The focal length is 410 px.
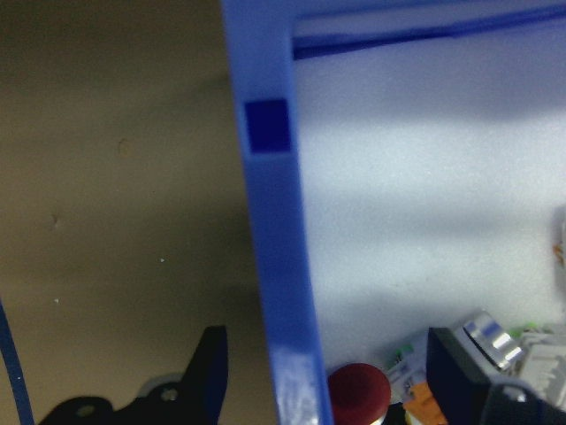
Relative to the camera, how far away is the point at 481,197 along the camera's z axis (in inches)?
8.47

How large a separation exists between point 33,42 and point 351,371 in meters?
0.242

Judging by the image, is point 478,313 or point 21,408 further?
point 21,408

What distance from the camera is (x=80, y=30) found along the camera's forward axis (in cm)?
20.0

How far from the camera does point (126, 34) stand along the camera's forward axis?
0.201 metres

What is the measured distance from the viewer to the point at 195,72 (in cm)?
20.7

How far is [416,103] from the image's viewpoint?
0.203m

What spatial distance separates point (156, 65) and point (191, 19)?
2.9 centimetres

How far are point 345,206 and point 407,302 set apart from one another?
6.7cm

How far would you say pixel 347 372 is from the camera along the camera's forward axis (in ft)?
0.780

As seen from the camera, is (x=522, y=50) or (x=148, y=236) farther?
(x=148, y=236)

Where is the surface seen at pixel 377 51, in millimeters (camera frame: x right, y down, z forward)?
(43, -77, 196)

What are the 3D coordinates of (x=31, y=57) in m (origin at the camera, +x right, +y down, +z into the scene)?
(-0.127, -0.077, 0.203)

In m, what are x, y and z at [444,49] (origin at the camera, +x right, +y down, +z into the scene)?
(0.075, -0.078, 0.196)

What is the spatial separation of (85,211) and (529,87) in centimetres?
24.0

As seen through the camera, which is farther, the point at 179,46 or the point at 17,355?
the point at 17,355

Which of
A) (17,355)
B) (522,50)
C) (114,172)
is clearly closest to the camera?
(522,50)

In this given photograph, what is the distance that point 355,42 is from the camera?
0.190 m

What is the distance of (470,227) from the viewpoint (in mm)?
220

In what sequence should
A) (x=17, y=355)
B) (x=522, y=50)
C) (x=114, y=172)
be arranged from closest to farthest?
(x=522, y=50) < (x=114, y=172) < (x=17, y=355)

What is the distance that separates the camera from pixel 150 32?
7.90 inches

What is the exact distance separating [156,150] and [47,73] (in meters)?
0.064

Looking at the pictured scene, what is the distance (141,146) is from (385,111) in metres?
0.128
